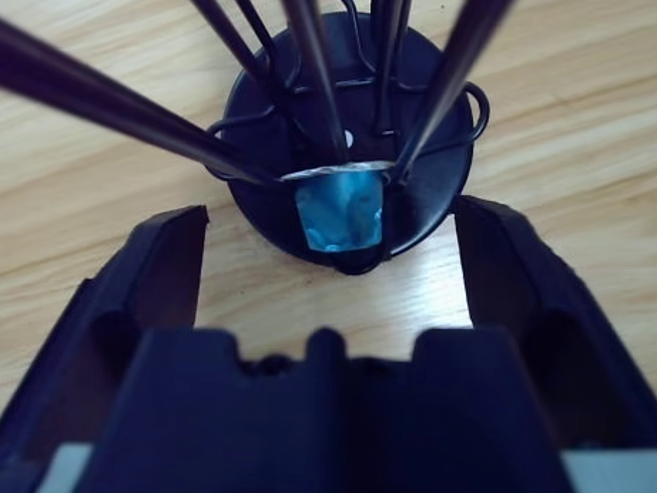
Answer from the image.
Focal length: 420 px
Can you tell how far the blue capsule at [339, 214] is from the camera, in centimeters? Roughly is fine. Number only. 12
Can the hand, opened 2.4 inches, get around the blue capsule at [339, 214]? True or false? True
